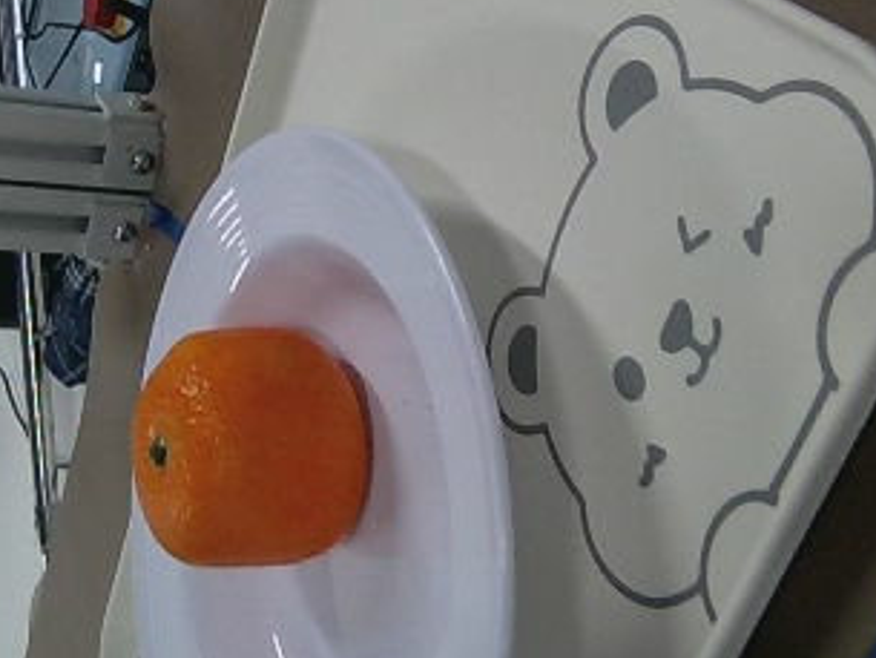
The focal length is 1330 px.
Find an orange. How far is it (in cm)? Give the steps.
Location: (251, 423)
Edge pixels: (133, 446), (369, 446)
Span in pixels = 369 − 133 = 236 px
Actual span ≈ 6.6 cm
Depth = focal length × actual span / span in pixels = 1330 × 6.6 / 236 = 37.2 cm
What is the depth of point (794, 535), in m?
0.24
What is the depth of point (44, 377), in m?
0.94
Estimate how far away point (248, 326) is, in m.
0.41
